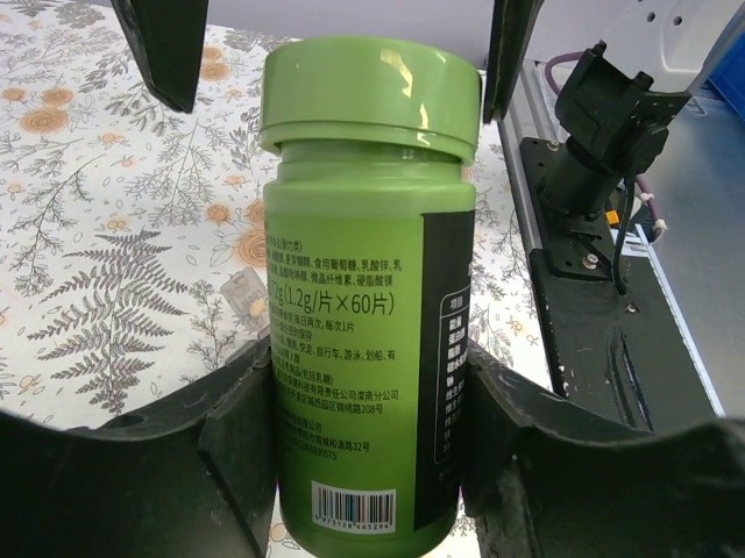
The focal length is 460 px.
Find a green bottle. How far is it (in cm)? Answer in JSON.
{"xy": [361, 233], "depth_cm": 8.6}
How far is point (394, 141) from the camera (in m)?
0.084
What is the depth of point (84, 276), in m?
0.339
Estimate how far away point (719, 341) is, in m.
0.391
